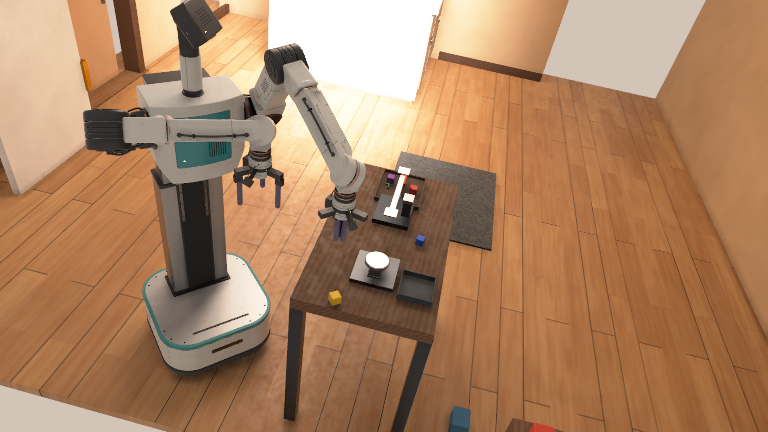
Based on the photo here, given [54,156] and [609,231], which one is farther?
[609,231]

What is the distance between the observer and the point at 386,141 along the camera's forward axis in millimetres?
4214

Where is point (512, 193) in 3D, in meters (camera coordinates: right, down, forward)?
(0.945, -0.165, 3.909)

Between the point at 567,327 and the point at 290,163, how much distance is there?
2.128 metres

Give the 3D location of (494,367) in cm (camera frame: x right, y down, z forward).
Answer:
(55.7, 76.4, 268.1)

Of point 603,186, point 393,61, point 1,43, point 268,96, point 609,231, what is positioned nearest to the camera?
point 268,96

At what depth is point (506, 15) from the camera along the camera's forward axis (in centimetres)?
526.3

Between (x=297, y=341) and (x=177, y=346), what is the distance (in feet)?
1.979

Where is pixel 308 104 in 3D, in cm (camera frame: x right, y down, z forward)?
(-21.2, -31.2, 149.0)

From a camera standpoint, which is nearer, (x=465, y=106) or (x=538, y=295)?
(x=538, y=295)

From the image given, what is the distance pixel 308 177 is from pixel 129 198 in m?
1.134

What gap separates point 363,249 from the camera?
2034 mm

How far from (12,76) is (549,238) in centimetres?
331.5

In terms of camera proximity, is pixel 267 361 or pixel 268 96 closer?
pixel 268 96

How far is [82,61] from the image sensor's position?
3.361 metres

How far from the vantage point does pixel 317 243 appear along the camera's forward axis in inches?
79.60

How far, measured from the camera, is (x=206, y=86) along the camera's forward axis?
1.795 meters

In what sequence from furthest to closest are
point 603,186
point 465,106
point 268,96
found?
1. point 465,106
2. point 603,186
3. point 268,96

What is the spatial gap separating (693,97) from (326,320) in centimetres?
406.3

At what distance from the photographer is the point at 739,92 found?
4.075 metres

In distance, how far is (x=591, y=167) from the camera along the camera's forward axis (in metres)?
4.372

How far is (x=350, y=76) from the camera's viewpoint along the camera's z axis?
4.739 meters

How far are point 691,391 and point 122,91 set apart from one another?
4.374m
